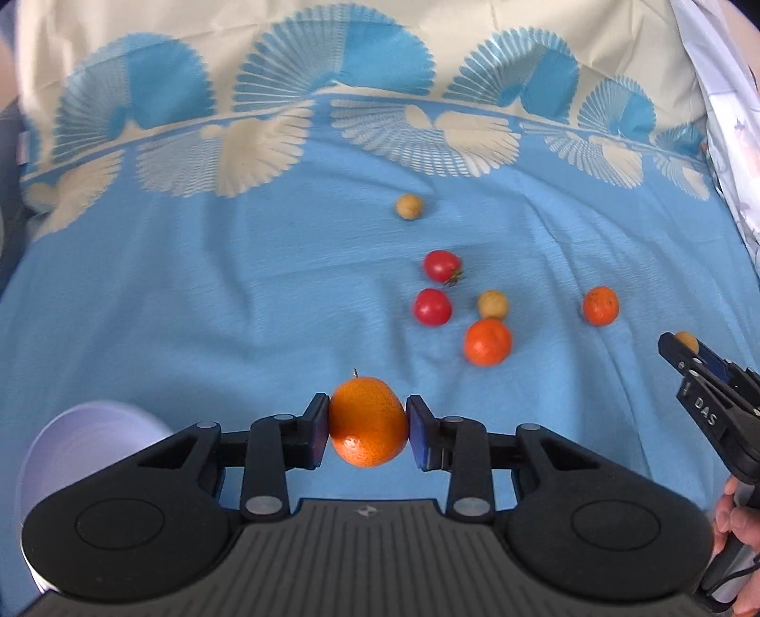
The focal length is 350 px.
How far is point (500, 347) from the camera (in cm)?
25.1
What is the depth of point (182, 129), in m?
0.39
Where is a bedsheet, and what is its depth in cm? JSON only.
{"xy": [190, 308], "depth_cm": 27.4}
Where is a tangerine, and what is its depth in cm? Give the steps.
Pixel: (368, 420)
Edge pixels: (336, 451), (395, 395)
Apparent span = √((395 - 336)² + (451 - 395)²) = 81 px
Actual span ≈ 3.1 cm
Depth = focal length × actual span / apparent span = 350 × 3.1 / 81 = 13.4 cm
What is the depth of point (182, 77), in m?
0.34
